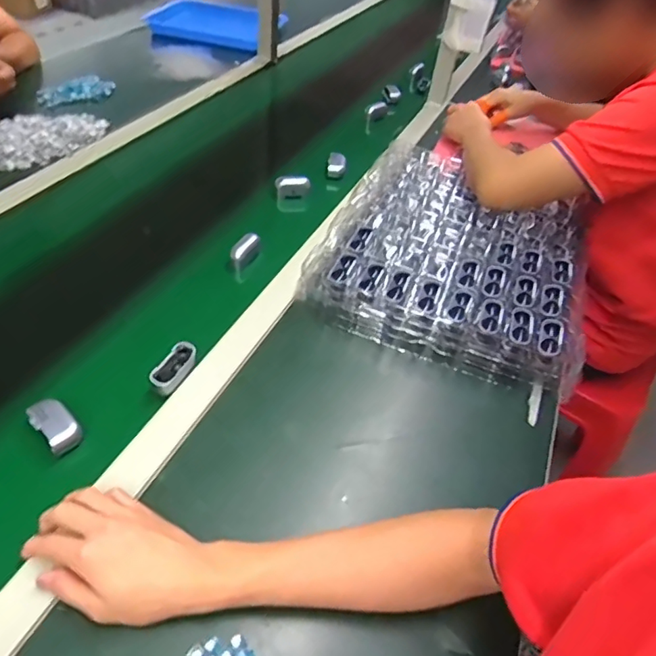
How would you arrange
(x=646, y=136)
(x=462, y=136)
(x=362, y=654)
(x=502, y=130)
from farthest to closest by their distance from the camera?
(x=502, y=130), (x=462, y=136), (x=646, y=136), (x=362, y=654)

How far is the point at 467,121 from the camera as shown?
0.962m

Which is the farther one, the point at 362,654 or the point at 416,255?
the point at 416,255

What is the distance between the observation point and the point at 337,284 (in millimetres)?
652

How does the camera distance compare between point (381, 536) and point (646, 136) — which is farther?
point (646, 136)

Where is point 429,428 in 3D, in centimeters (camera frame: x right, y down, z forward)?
(11.0, 10.9, 56.8)

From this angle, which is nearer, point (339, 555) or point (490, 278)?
point (339, 555)

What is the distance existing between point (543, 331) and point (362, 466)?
0.281 m

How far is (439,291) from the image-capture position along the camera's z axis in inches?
25.70

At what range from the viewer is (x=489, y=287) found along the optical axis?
67.5 centimetres

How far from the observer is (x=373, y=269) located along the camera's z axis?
2.234 ft

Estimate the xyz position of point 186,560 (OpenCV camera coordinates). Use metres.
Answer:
(-0.110, 0.181, 0.406)

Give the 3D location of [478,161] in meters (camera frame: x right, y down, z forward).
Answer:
(0.272, -0.300, 0.944)

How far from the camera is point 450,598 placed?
421 mm

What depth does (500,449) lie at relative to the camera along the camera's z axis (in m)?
0.555

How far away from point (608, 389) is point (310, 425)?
2.165ft

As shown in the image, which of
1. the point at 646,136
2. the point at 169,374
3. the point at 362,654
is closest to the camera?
the point at 362,654

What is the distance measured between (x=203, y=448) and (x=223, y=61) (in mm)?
1098

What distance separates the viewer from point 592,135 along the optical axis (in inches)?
27.85

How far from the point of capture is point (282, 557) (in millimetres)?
414

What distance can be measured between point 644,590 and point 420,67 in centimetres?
130.3

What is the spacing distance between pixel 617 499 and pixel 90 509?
1.254ft

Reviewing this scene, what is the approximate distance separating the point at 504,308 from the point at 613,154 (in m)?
0.270
